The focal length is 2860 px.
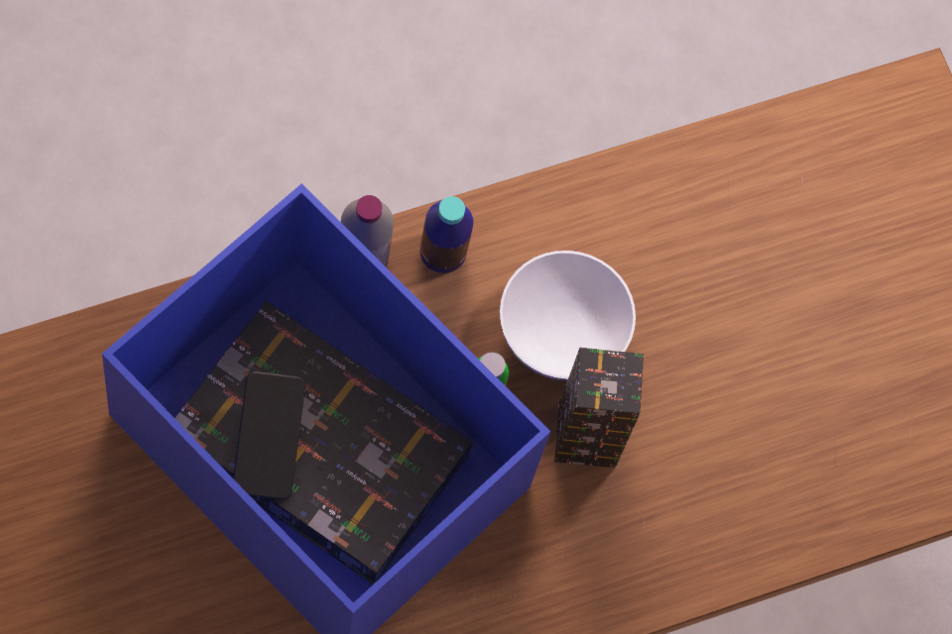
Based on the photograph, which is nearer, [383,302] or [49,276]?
[383,302]

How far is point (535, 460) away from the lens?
10.553 ft

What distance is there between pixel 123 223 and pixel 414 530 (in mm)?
1199

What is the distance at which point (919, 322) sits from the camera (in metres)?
3.463

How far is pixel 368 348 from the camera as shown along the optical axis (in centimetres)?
338.9

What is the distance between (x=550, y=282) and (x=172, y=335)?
47.0 cm

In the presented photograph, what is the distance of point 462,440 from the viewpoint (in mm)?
3301

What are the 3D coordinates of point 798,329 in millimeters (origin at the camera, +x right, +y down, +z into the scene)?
(390, 15, 3447)

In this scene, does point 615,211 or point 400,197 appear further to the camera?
point 400,197

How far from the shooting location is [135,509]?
3.301 metres

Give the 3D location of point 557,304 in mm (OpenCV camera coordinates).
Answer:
(98, -15, 3426)

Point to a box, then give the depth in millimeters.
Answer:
[343,445], 3287 millimeters

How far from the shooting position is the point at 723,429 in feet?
11.140

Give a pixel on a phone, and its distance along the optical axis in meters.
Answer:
[269,434], 3.248 meters

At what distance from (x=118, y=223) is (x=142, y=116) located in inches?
7.13

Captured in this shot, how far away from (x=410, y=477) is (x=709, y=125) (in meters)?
0.610

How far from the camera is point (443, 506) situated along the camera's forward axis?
10.927 ft

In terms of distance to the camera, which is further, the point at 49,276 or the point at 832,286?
the point at 49,276

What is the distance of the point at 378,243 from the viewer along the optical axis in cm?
332.0
